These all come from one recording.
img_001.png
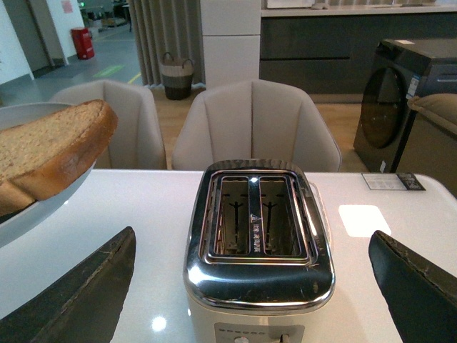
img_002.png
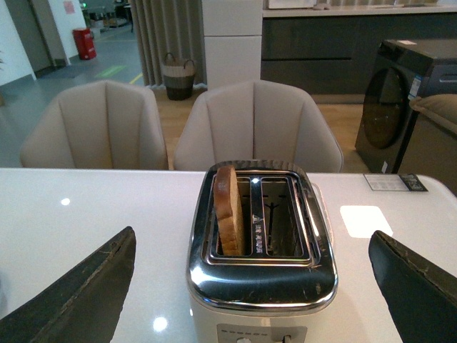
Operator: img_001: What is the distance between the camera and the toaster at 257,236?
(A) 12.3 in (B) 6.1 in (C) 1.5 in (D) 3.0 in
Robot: (A) 12.3 in
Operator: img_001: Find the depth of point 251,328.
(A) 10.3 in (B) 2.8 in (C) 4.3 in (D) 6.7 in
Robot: (A) 10.3 in
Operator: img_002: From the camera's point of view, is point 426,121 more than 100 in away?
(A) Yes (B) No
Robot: (B) No
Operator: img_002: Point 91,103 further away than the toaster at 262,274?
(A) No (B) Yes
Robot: (B) Yes
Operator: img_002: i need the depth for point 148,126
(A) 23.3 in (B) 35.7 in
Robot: (B) 35.7 in
